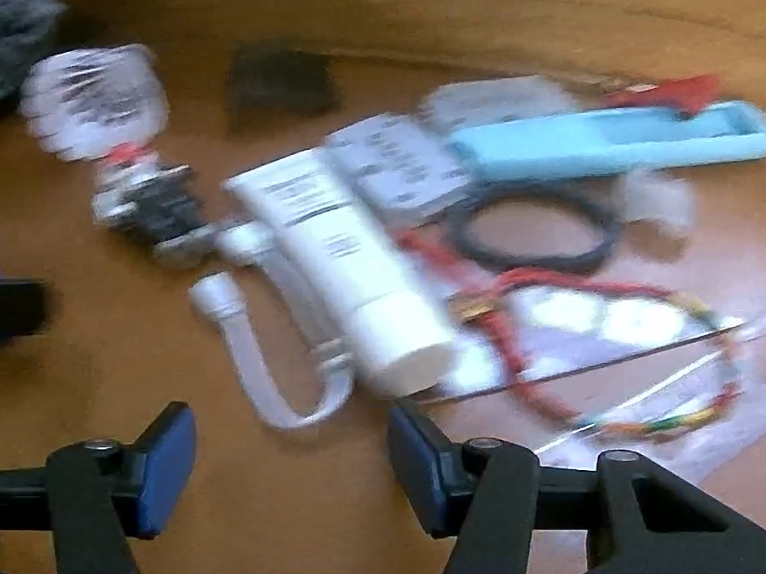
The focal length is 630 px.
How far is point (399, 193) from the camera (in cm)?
23.4
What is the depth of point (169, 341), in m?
0.213
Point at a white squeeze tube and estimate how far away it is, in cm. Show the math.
Position in the image: (346, 263)
Edge pixels: (308, 302), (391, 238)
Size in the image = √((391 - 308)² + (302 - 238)²) = 105 px
Real size ≈ 3.4 cm
Distance = focal length · real size / size in the image = 630 · 3.4 / 105 = 20.4 cm
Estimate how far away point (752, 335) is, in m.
0.167
